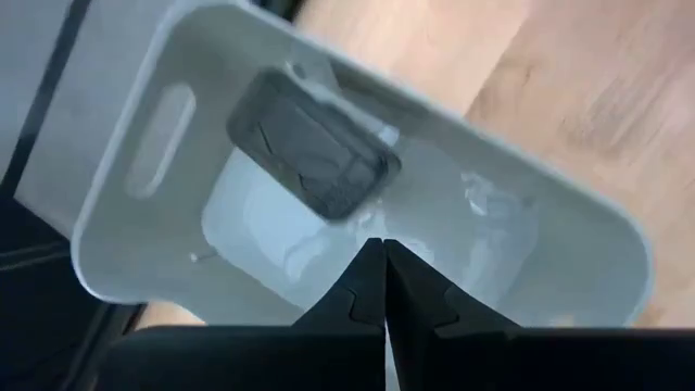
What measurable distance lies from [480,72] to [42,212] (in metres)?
1.645

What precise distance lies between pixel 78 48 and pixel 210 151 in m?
1.415

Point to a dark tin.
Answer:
(315, 147)

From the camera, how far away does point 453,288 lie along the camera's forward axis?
7.2 centimetres

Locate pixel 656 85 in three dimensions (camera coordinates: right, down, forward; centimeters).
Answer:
(15.1, -5.6, 17.1)

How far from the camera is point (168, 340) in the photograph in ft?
0.112

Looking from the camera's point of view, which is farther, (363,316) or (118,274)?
(118,274)

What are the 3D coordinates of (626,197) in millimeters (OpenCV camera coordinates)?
(141, -1, 178)

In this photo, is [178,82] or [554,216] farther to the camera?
[554,216]

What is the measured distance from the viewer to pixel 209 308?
0.574 ft

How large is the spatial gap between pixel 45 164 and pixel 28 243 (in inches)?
12.11

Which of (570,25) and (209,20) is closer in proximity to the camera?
(209,20)

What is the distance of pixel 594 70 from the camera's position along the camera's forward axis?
6.91 inches

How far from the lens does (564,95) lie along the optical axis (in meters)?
0.179

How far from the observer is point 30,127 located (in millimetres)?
1273

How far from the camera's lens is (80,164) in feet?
4.062

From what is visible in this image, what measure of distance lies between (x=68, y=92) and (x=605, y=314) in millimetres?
1600

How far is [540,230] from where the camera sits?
0.185 m
